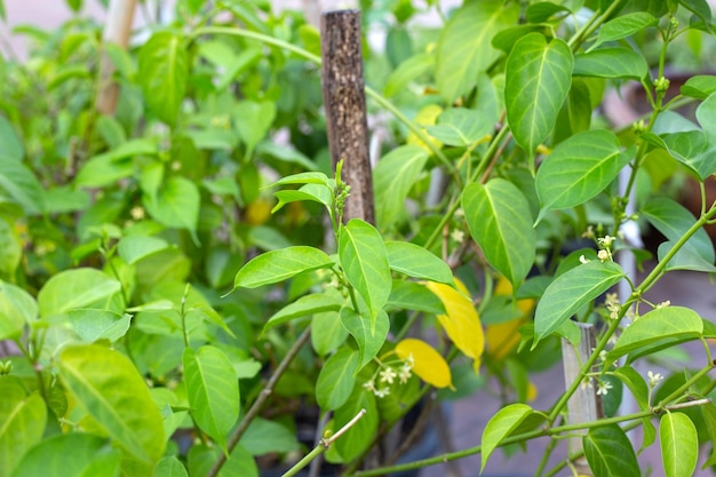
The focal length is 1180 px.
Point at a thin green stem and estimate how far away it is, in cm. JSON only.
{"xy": [319, 63], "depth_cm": 96.5}
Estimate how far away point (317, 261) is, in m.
0.720
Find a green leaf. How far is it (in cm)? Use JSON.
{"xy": [537, 87], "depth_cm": 76.1}
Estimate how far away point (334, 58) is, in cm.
85.1
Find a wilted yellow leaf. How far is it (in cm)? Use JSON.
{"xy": [460, 319], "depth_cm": 86.3}
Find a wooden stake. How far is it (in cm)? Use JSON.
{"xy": [348, 106], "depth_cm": 86.1}
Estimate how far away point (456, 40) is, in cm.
92.7
